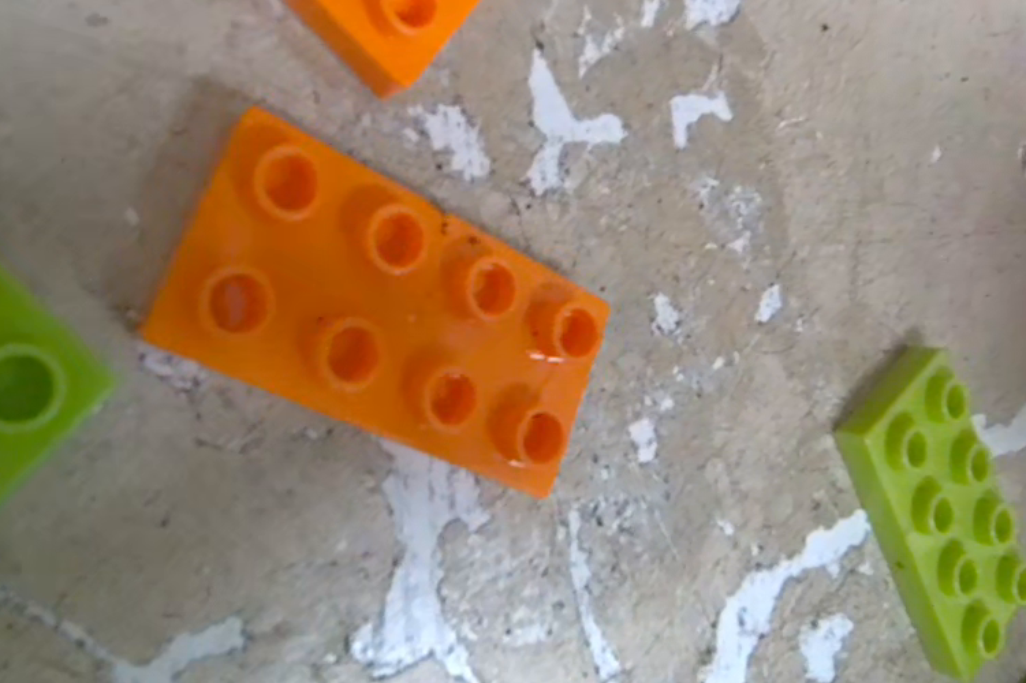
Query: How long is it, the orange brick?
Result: About 6.3 cm.
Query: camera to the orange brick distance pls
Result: Depth: 12.9 cm.
